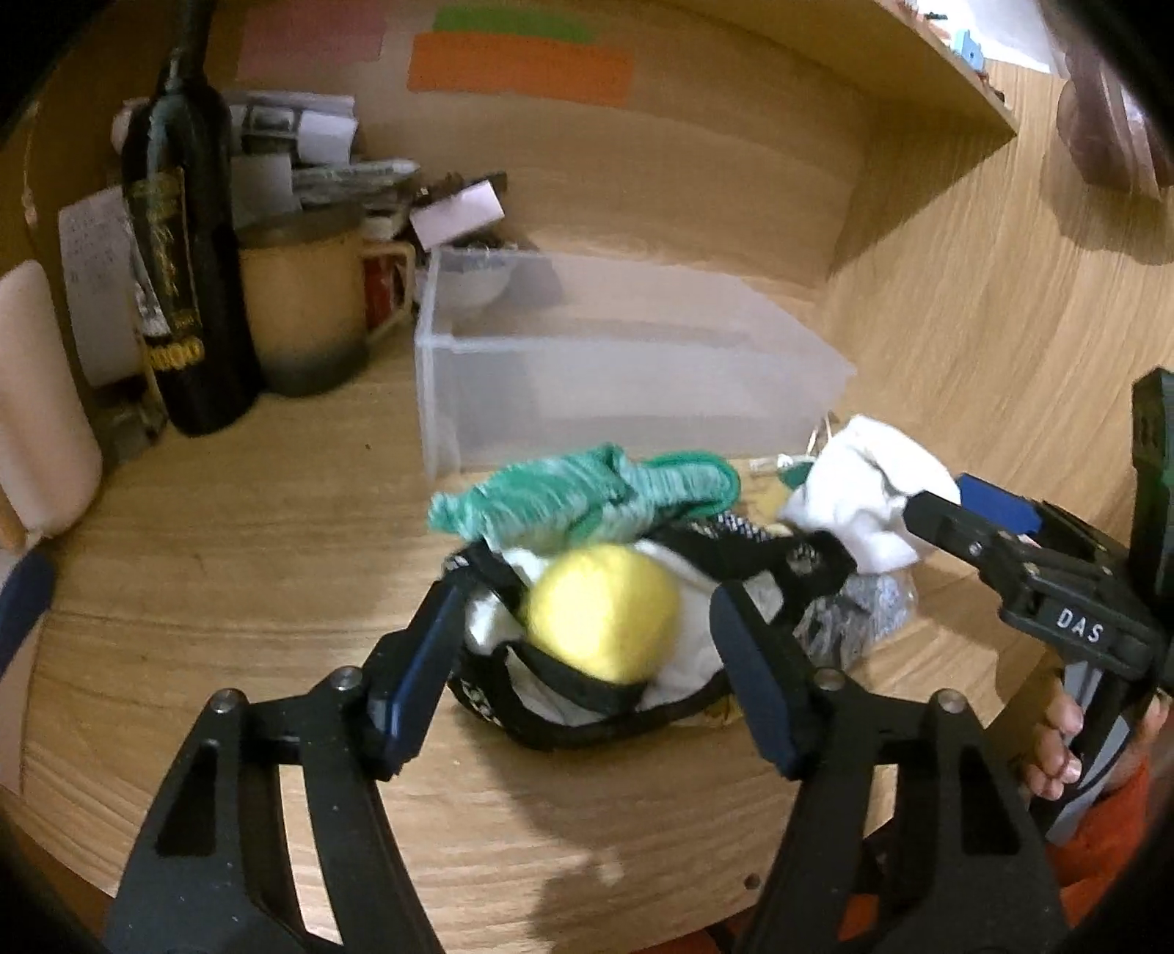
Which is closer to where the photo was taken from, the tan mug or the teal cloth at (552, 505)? The teal cloth.
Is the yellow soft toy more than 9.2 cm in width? No.
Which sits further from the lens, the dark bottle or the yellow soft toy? The dark bottle.
